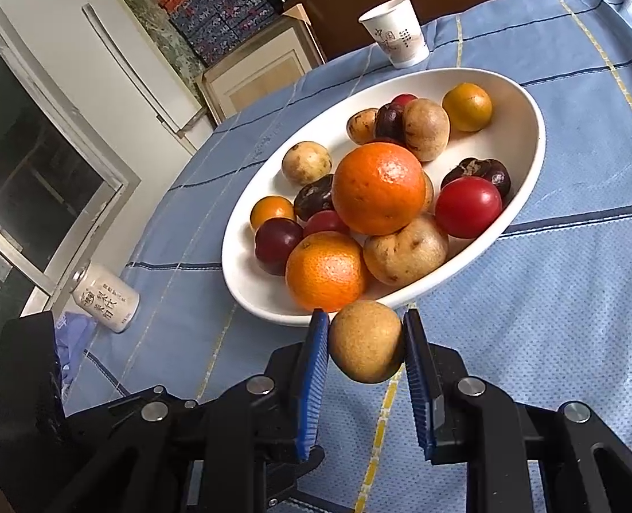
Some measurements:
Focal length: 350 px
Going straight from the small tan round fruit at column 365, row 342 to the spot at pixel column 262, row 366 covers 13.9 centimetres.
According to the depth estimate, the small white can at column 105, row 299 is 38.5 centimetres from the camera.
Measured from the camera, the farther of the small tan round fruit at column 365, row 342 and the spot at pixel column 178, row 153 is the spot at pixel column 178, row 153.
